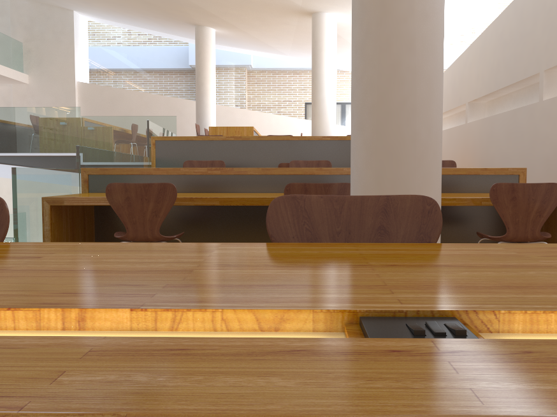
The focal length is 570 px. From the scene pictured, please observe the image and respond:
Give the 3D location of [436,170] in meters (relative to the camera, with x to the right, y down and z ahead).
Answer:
(0.72, -0.17, 2.56)

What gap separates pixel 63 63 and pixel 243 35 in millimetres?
4748

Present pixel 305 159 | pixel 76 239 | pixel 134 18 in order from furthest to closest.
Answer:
pixel 134 18
pixel 305 159
pixel 76 239

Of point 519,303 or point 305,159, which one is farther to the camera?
point 305,159

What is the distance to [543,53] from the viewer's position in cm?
494

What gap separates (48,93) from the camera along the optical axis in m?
13.8

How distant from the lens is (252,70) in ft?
45.9

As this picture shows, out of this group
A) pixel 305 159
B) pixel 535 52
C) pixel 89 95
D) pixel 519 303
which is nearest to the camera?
pixel 519 303

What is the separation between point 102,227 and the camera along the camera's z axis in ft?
13.3

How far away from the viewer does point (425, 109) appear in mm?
2498

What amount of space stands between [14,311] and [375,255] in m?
0.53

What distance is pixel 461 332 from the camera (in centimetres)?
47

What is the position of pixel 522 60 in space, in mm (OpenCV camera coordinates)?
(2337, -1413, 5386)

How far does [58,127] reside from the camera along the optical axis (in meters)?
9.49

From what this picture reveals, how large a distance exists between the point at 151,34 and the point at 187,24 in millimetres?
2286

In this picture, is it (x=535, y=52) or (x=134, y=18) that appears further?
(x=134, y=18)

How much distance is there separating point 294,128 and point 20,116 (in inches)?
252

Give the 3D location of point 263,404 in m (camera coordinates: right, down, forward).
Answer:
(-0.01, 0.11, 0.31)

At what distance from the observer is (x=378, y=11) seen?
2.49 meters

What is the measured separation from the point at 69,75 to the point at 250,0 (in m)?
6.39

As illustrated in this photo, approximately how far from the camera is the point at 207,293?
605mm

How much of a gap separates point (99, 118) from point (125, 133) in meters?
0.51

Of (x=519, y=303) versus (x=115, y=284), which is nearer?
(x=519, y=303)
